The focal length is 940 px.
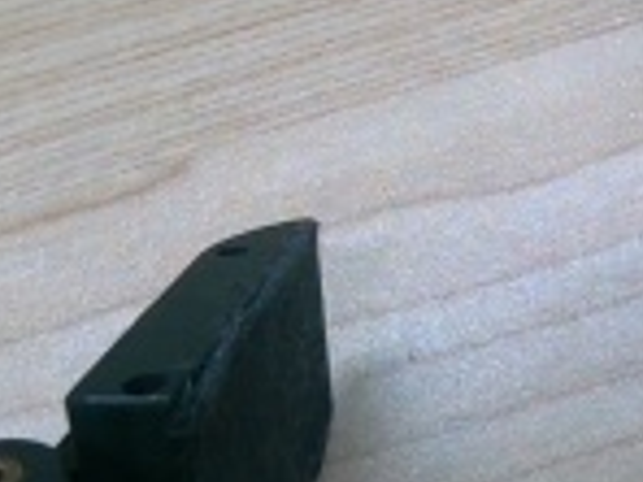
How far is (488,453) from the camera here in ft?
0.333

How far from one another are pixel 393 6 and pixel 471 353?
54 mm

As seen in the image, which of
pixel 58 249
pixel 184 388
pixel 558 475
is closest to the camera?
pixel 184 388

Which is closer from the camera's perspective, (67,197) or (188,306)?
(188,306)

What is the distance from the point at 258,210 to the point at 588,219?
0.041 m

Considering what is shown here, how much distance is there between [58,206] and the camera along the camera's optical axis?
0.128 meters

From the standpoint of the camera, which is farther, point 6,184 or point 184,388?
point 6,184

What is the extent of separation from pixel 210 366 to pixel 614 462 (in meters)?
0.048

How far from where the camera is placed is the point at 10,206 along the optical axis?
0.425 ft

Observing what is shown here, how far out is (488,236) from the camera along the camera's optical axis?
11.5cm

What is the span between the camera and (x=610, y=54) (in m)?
0.125

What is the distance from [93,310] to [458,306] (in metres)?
0.043

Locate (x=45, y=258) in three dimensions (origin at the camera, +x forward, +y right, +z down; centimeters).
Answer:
(12.5, -3.2, 0.2)

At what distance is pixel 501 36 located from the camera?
0.130m

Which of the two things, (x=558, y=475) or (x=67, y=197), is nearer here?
(x=558, y=475)

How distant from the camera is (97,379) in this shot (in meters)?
0.074

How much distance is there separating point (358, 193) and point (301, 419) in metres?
0.038

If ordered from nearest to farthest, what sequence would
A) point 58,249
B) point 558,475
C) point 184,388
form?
1. point 184,388
2. point 558,475
3. point 58,249

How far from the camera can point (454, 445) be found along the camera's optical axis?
0.103 meters

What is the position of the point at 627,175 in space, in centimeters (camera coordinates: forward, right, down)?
(11.5, 3.9, -0.9)

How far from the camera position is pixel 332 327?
113mm

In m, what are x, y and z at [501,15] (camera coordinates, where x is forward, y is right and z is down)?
(0.132, 0.025, -0.032)

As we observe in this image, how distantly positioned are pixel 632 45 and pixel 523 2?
0.017 meters
